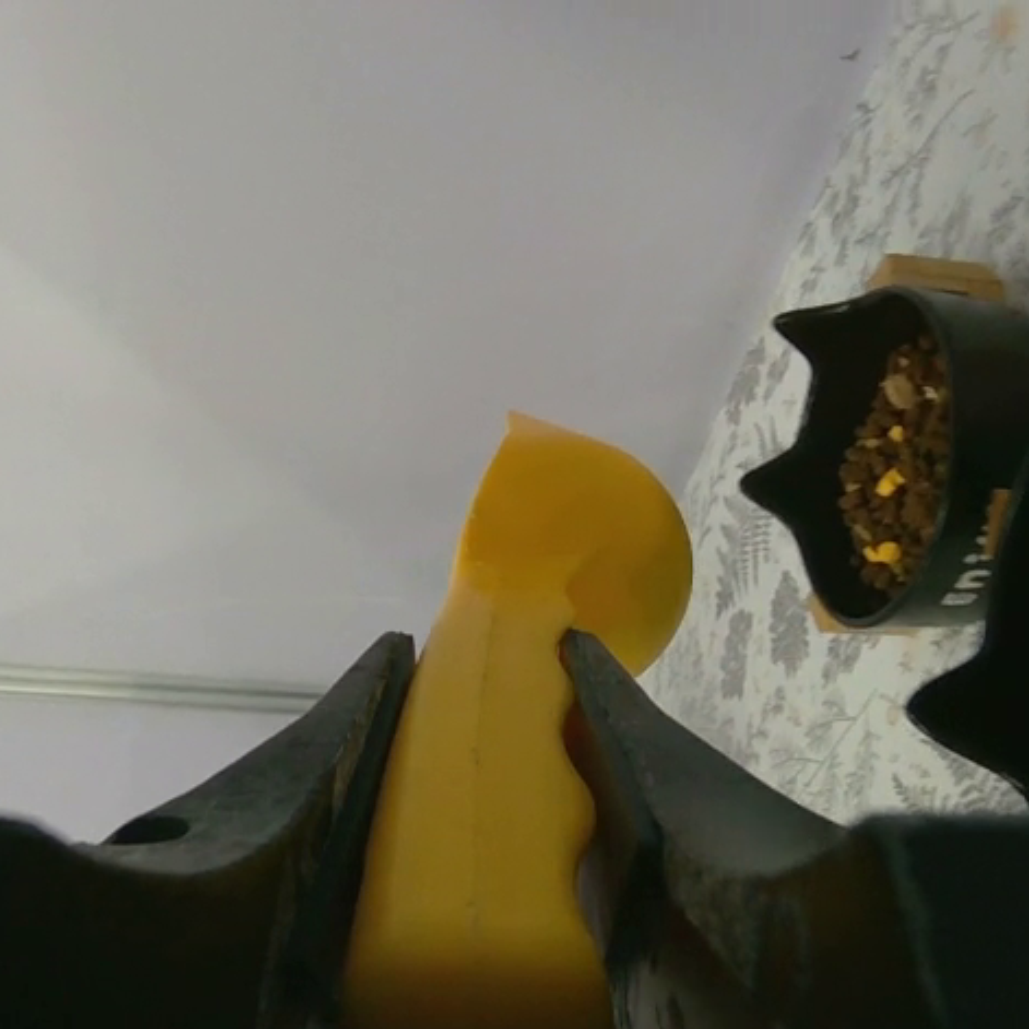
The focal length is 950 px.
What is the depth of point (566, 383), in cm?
72.3
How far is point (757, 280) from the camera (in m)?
0.639
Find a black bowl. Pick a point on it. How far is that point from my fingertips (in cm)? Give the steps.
Where the fingertips would meet: at (486, 651), depth ≈ 14.9 cm
Black bowl: at (846, 337), depth ≈ 37.7 cm
Ahead = object depth - fingertip depth = 37.7 - 14.9 = 22.8 cm
Right of the fingertips ≈ 14.3 cm
Down from the fingertips ≈ -9.7 cm
Distance = √(ahead² + right² + down²) = √(22.8² + 14.3² + (-9.7)²) = 28.6 cm
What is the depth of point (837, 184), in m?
0.520
